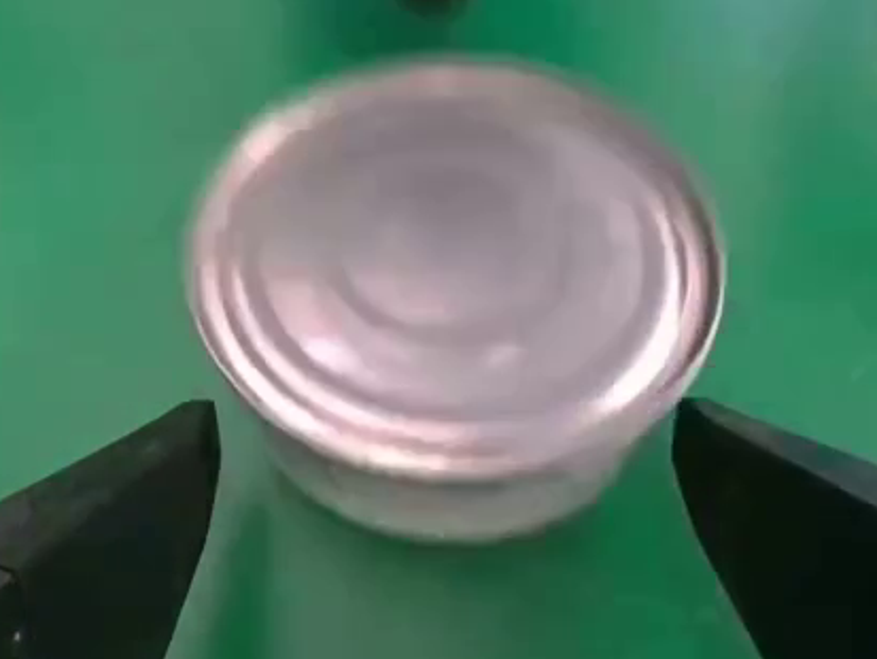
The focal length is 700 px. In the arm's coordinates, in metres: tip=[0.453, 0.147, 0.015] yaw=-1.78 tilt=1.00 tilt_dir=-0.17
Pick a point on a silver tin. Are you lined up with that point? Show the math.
Silver tin: pixel (472, 203)
Where the gripper would land if lowered vertically: (451, 428)
Offset right in the image ≈ 0.005 m
Offset up in the image ≈ 0.030 m
Image right, in the arm's axes = (cos(yaw), sin(yaw)) = (cos(-1.78), sin(-1.78)) = (-0.208, -0.978)
Image up, in the arm's axes = (-sin(yaw), cos(yaw)) = (0.978, -0.208)
Move = offset right × image right + offset up × image up = 0.005 × (-0.208, -0.978) + 0.030 × (0.978, -0.208) = (0.028, -0.011) m
Target = tip + move = (0.453, 0.147) + (0.028, -0.011) = (0.481, 0.136) m
Length of the move = √(0.028² + (-0.011)²) = 0.030 m
Lined up (within 0.02 m)? 0.030 ≥ 0.02, so no
